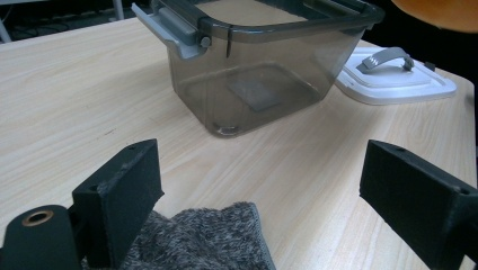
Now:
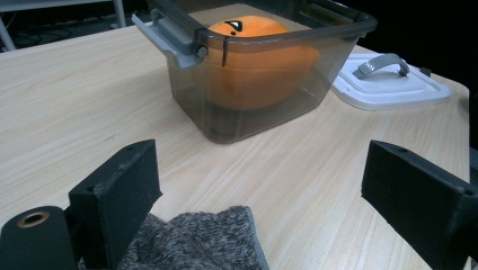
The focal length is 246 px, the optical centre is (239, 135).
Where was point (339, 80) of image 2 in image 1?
[343, 74]
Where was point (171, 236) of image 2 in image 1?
[175, 234]
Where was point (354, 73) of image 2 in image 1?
[358, 67]
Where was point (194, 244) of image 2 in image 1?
[198, 242]
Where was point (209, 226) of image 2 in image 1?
[213, 223]
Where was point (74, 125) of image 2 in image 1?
[73, 119]
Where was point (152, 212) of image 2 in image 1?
[154, 209]
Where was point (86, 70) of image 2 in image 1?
[84, 63]
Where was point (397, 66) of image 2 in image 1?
[401, 61]
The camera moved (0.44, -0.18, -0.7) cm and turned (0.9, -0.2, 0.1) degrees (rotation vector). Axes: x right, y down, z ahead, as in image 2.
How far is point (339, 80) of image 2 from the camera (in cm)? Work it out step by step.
Match in image 1: (343, 74)
Lens distortion: small
Without the rotation = (343, 74) rotated by (-0.9, 0.2, -0.1) degrees = (344, 78)
Disparity in x = 344 - 339 = 5 px, too small to triangulate
Depth by eye ~ 41.9 cm
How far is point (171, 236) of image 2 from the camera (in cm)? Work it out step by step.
Match in image 1: (175, 234)
Lens distortion: small
Without the rotation = (175, 234) rotated by (-0.9, 0.2, -0.1) degrees = (176, 239)
Disparity in x = 176 - 171 = 5 px, too small to triangulate
Depth by eye ~ 16.1 cm
